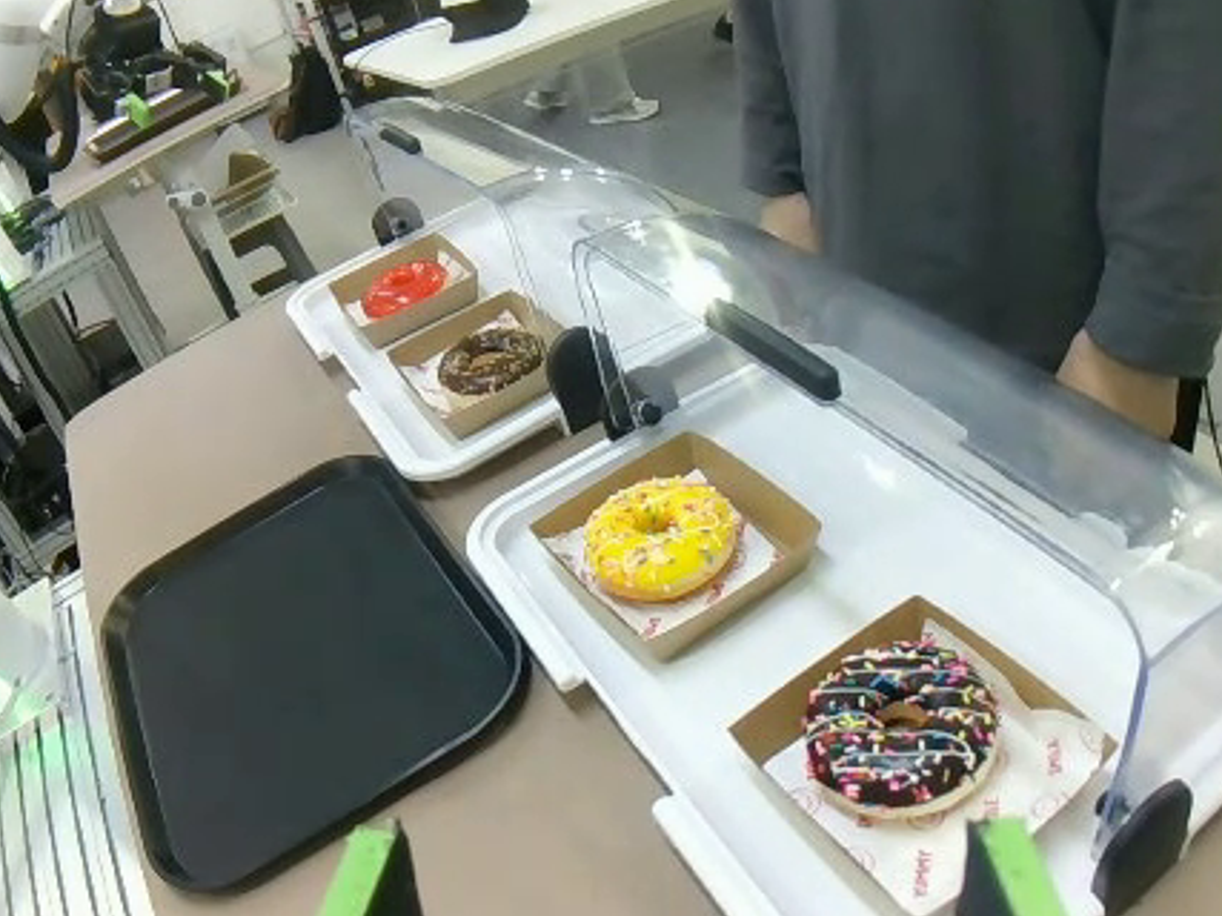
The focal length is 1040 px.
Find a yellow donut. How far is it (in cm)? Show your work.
Location: (662, 533)
Edge pixels: (585, 539), (736, 539)
Size in pixels = 736 - 585 = 151 px
Physical size ≈ 8.9 cm
Distance = focal length · physical size / size in pixels = 1040 · 8.9 / 151 = 61.3 cm
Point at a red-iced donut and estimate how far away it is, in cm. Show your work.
Location: (407, 281)
Edge pixels: (360, 308), (442, 267)
Size in pixels = √((442 - 360)² + (308 - 267)²) = 92 px
Physical size ≈ 8.8 cm
Distance = focal length · physical size / size in pixels = 1040 · 8.8 / 92 = 99.5 cm
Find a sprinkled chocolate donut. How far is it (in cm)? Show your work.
Location: (905, 717)
Edge pixels: (805, 734), (997, 723)
Size in pixels = √((997 - 805)² + (734 - 723)²) = 192 px
Physical size ≈ 8.8 cm
Distance = focal length · physical size / size in pixels = 1040 · 8.8 / 192 = 47.7 cm
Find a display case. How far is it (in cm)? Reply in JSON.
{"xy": [1183, 634], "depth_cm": 31.6}
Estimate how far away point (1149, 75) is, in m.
0.472
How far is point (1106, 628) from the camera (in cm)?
51.1
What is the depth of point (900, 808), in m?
0.436
